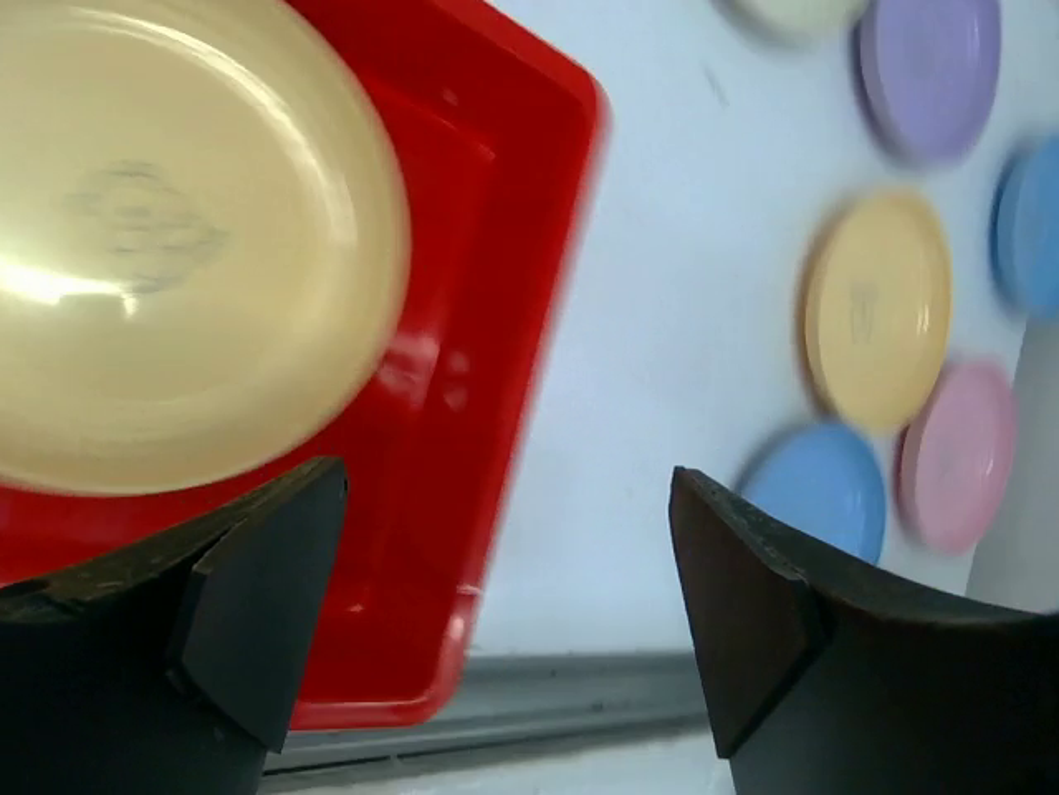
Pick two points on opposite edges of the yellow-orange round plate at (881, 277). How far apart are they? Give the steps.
Actual size ≈ 19.6 cm
Opposite edges: (877, 194), (877, 431)
Apparent size = 431 − 194 = 237 px
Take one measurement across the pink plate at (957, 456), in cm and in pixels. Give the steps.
Actual size ≈ 20.0 cm
Opposite edges: (930, 546), (986, 362)
Apparent size = √((986 − 930)² + (546 − 362)²) = 192 px
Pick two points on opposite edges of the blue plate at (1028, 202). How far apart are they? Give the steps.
Actual size ≈ 16.1 cm
Opposite edges: (1025, 154), (1025, 312)
Apparent size = 312 − 154 = 158 px
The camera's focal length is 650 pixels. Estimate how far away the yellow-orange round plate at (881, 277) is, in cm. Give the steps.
Distance from the camera = focal length × actual size / apparent size = 650 × 19.6 / 237 = 53.8 cm
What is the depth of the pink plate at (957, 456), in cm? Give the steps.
Distance from the camera = focal length × actual size / apparent size = 650 × 20.0 / 192 = 67.7 cm
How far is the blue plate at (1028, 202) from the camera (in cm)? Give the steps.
Distance from the camera = focal length × actual size / apparent size = 650 × 16.1 / 158 = 66.2 cm
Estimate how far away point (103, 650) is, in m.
0.068
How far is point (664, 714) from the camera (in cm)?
49.0
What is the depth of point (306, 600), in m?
0.127
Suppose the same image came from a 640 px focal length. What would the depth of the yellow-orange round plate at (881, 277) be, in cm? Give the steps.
Distance from the camera = focal length × actual size / apparent size = 640 × 19.6 / 237 = 52.9 cm
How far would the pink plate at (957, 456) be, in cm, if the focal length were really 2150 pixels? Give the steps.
Distance from the camera = focal length × actual size / apparent size = 2150 × 20.0 / 192 = 224.0 cm
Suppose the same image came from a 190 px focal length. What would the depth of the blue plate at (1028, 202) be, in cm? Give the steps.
Distance from the camera = focal length × actual size / apparent size = 190 × 16.1 / 158 = 19.4 cm
